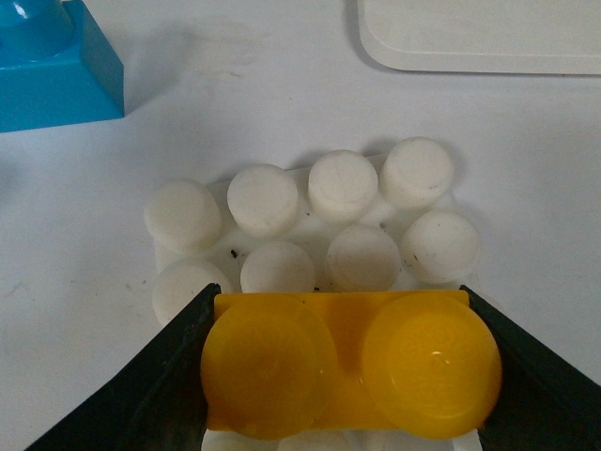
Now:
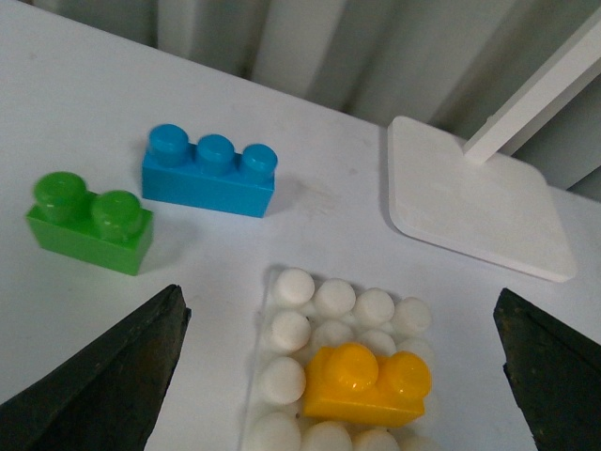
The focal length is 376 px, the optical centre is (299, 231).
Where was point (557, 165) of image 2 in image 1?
out of view
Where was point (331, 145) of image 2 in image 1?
out of view
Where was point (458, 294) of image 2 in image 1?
[512, 154]
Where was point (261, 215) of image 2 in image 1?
[120, 113]
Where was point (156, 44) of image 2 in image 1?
out of view
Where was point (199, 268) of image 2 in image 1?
[20, 236]
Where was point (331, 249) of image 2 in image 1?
[256, 136]
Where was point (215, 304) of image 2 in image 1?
[52, 293]
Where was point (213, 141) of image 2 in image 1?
out of view
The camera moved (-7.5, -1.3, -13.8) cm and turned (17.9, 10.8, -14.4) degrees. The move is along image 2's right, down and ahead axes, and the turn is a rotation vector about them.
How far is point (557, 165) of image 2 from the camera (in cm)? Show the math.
Same point in image 1: out of view, so can't triangulate
Depth by eye ≈ 50.0 cm
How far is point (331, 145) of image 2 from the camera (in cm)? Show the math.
Same point in image 1: out of view, so can't triangulate
Depth by eye ≈ 39.5 cm
